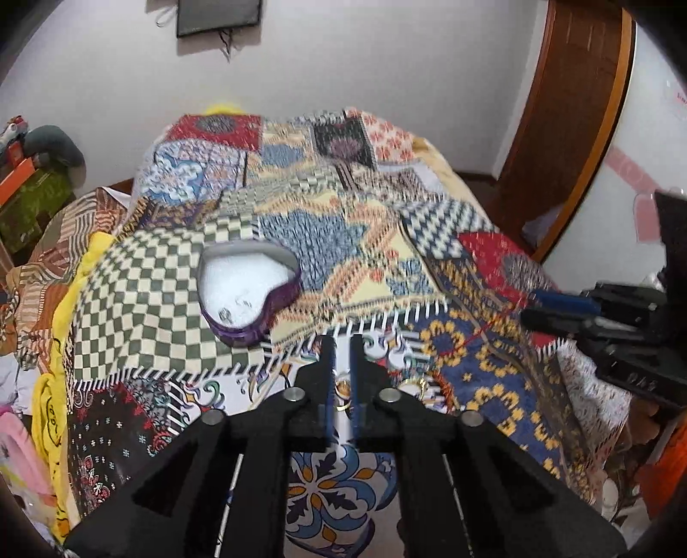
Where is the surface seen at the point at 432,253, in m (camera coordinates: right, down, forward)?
(0.103, -0.028, 0.298)

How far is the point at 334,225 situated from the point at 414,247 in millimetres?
101

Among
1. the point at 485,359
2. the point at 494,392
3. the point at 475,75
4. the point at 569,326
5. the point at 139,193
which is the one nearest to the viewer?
the point at 569,326

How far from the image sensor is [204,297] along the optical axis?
0.209m

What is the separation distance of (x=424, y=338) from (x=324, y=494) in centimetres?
13.8

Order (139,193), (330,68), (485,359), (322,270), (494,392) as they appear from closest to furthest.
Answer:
(494,392)
(485,359)
(322,270)
(139,193)
(330,68)

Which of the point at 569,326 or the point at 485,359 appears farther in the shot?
the point at 485,359

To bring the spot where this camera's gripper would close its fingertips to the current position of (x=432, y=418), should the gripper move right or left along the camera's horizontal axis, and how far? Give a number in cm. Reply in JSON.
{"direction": "right", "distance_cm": 2.7}

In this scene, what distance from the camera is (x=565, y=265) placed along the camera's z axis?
92.1 centimetres

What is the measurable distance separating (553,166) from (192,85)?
87.23 inches

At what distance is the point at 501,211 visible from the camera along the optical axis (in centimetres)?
167.9

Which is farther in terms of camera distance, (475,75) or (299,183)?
(475,75)

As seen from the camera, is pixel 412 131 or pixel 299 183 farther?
pixel 412 131

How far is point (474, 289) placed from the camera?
273 mm

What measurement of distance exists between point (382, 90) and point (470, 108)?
69.2 cm

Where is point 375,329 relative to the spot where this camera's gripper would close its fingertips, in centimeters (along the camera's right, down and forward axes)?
(2.5, 0.7, 7.4)

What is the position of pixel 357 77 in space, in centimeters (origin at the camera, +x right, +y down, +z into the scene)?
(7.2, -107.3, 112.6)

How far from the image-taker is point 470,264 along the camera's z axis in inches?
12.07

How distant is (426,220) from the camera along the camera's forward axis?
33.5 cm

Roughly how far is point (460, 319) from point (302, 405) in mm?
180

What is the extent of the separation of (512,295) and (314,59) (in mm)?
1370

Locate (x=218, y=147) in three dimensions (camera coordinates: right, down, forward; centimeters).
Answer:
(-27.9, -28.7, 48.5)

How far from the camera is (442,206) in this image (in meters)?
0.386

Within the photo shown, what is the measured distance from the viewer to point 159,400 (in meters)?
0.149

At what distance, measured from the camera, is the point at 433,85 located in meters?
1.243

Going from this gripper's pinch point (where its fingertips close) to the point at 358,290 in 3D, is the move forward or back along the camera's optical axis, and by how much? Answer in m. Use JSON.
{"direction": "forward", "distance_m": 0.094}

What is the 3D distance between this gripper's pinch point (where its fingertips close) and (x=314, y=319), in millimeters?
89
